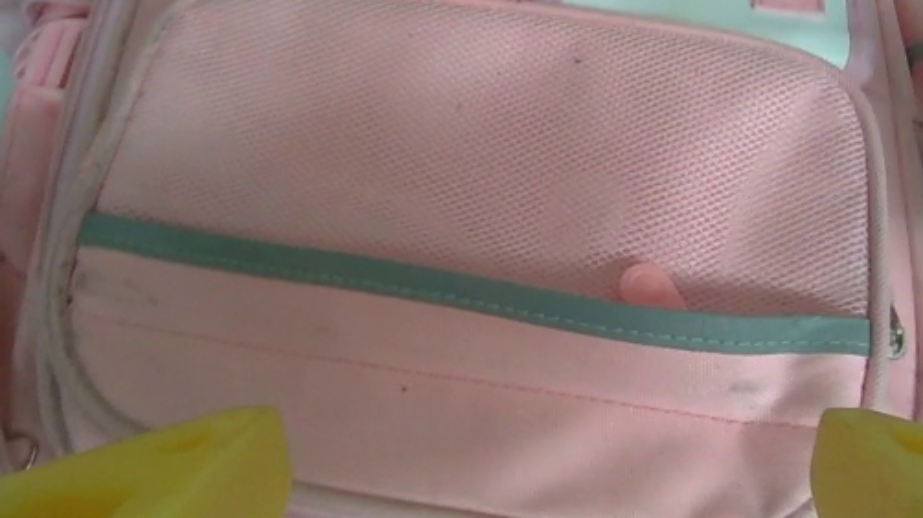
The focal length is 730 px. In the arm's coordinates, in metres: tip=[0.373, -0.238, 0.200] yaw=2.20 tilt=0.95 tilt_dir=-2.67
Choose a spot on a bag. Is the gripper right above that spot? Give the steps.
Bag: at (541, 213)
Spot straight below the gripper: (469, 485)
Offset right in the image ≈ 0.016 m
Offset up in the image ≈ 0.068 m
Image right, in the arm's axes = (cos(yaw), sin(yaw)) = (cos(2.20), sin(2.20)) = (-0.589, 0.808)
Image up, in the arm's axes = (-sin(yaw), cos(yaw)) = (-0.808, -0.589)
Move = offset right * image right + offset up * image up = 0.016 * (-0.589, 0.808) + 0.068 * (-0.808, -0.589) = (-0.064, -0.027) m
Goal = tip + move = (0.373, -0.238) + (-0.064, -0.027) = (0.309, -0.265) m
Length of the move = sqrt((-0.064)^2 + (-0.027)^2) = 0.069 m
Lined up (within 0.02 m)? 0.069 >= 0.02, so no
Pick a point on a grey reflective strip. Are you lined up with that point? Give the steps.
Grey reflective strip: at (681, 329)
Spot straight below the gripper: (469, 485)
Offset right in the image ≈ 0.048 m
Offset up in the image ≈ 0.035 m
Image right, in the arm's axes = (cos(yaw), sin(yaw)) = (cos(2.20), sin(2.20)) = (-0.589, 0.808)
Image up, in the arm's axes = (-sin(yaw), cos(yaw)) = (-0.808, -0.589)
Move = offset right * image right + offset up * image up = 0.048 * (-0.589, 0.808) + 0.035 * (-0.808, -0.589) = (-0.057, 0.018) m
Goal = tip + move = (0.373, -0.238) + (-0.057, 0.018) = (0.316, -0.220) m
Length of the move = sqrt((-0.057)^2 + 0.018^2) = 0.060 m
Lined up (within 0.02 m)? 0.060 >= 0.02, so no
